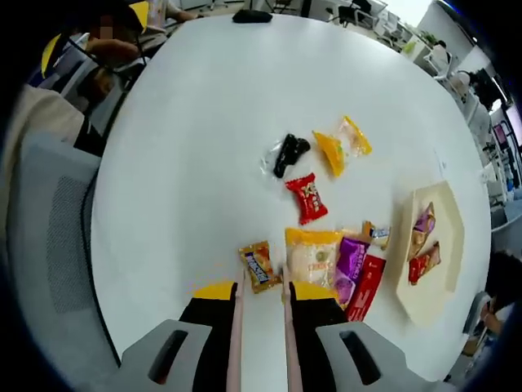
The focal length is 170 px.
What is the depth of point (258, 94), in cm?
18.8
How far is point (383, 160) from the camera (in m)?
0.18
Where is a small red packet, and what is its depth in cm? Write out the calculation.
Pixel: (312, 208)
Edge pixels: (299, 178), (314, 219)
Apparent size = √((314 − 299)² + (219 − 178)²) = 44 px
Physical size ≈ 4.1 cm
Distance from the camera = focal length × physical size ÷ apparent size = 170 × 4.1 ÷ 44 = 15.8 cm
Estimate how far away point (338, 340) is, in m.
0.05
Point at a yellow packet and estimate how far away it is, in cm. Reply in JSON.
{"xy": [329, 143], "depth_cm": 15.7}
